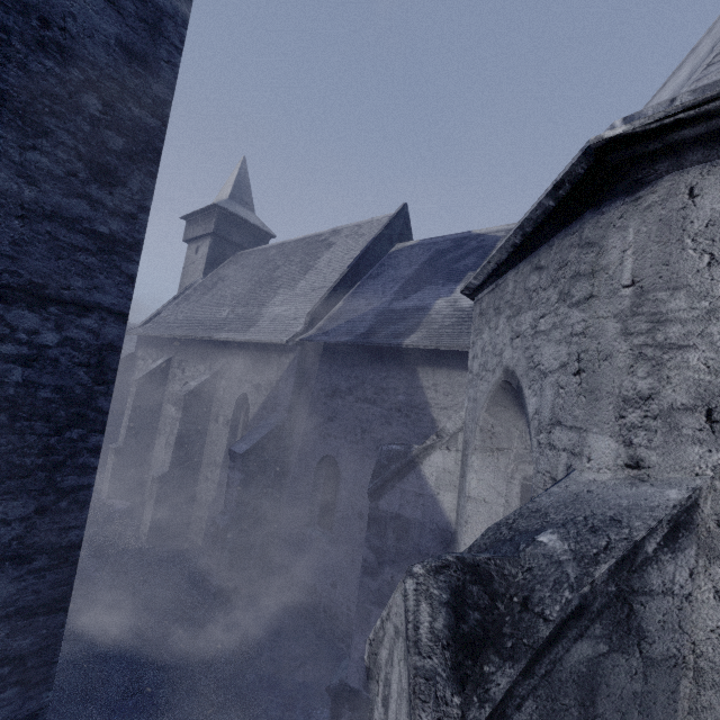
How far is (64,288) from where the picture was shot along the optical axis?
3.43 meters

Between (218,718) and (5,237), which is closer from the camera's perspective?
(5,237)

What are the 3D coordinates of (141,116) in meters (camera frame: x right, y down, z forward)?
(-2.31, -2.57, 3.80)

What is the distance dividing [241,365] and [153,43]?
9598mm

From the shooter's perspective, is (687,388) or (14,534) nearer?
(687,388)

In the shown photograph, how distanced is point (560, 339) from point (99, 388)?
168 inches

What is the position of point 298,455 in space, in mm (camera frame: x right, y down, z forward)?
(-1790, 2775, 10508)

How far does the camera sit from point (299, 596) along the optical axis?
31.6 feet

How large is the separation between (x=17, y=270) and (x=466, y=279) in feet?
29.0

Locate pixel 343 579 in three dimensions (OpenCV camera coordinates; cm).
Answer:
(-40, 539, 882)

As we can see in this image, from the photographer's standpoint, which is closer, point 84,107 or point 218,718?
point 84,107

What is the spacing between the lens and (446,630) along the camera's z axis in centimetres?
142

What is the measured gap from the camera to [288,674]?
7555 mm

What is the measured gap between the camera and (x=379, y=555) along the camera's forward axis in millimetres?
4570

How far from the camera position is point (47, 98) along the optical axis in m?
3.24

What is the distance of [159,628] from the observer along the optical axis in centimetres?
789

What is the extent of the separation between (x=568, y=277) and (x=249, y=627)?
10338 mm

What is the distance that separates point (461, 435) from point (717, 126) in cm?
333

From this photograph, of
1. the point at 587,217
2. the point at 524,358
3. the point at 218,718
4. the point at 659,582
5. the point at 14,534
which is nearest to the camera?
the point at 659,582

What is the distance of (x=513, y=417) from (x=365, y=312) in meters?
7.38

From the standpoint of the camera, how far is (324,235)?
1677 cm

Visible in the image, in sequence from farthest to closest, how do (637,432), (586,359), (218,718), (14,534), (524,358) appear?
(218,718), (14,534), (524,358), (586,359), (637,432)

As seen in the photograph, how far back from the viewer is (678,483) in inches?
65.7
